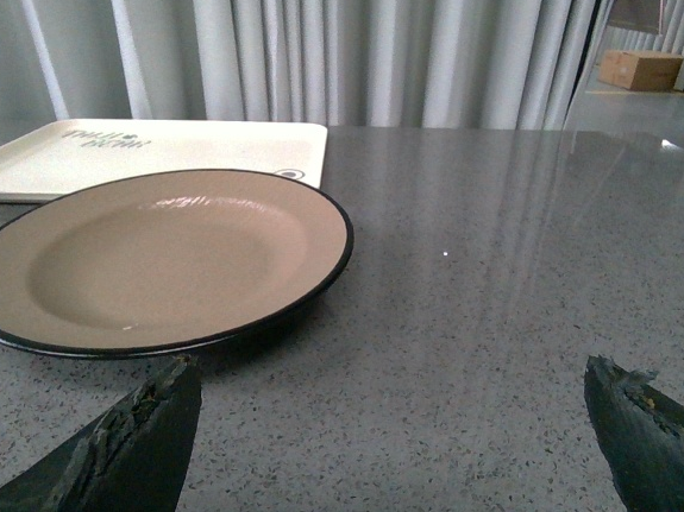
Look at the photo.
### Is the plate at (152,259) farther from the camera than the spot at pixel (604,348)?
yep

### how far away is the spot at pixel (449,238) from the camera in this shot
about 40.8 centimeters

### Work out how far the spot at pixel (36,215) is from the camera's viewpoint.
about 31.8 centimeters

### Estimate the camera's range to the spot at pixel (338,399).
about 24.3 centimeters

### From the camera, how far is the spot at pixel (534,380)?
about 25.7 centimeters

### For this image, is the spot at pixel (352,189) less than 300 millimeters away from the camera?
nope

